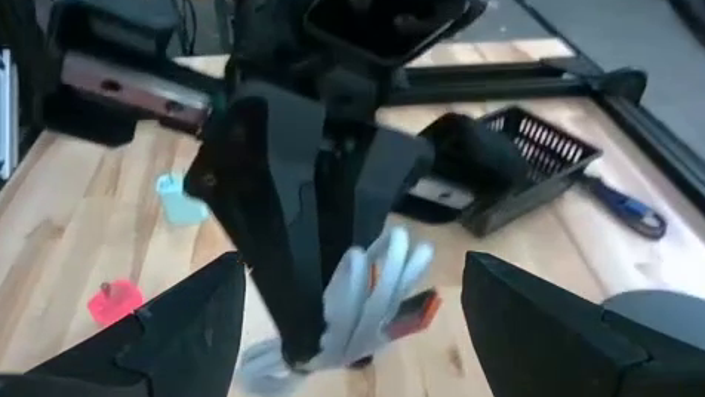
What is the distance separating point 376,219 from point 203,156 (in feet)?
0.201

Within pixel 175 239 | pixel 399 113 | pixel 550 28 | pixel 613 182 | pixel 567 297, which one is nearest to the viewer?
pixel 567 297

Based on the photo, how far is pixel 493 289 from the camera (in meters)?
0.095

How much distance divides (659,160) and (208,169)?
21.40 inches

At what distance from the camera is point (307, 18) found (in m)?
0.158

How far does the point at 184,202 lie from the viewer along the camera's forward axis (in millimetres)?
453

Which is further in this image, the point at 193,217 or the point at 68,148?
the point at 68,148

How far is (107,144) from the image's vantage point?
0.163m

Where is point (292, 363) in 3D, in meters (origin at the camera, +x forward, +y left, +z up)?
(0.132, 0.017, -0.045)

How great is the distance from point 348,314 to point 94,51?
0.110 meters

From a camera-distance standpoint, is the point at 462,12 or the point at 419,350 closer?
the point at 462,12

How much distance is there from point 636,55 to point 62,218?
307.4 cm

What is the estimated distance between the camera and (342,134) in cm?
17.4

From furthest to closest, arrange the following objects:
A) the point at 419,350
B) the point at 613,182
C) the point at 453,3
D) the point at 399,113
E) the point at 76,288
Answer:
the point at 399,113 → the point at 613,182 → the point at 76,288 → the point at 419,350 → the point at 453,3

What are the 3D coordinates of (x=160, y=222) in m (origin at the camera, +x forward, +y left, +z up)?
(0.470, 0.192, -0.024)

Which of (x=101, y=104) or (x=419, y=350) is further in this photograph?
(x=419, y=350)

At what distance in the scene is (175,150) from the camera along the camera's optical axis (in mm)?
562

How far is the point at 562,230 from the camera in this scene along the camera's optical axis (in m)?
0.470

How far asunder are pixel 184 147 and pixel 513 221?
377mm

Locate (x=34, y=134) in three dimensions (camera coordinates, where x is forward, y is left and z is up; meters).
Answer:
(0.586, 0.407, 0.083)

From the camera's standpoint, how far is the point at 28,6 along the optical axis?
1.688ft

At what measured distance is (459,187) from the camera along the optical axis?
209mm

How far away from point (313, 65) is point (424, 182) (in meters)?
0.071
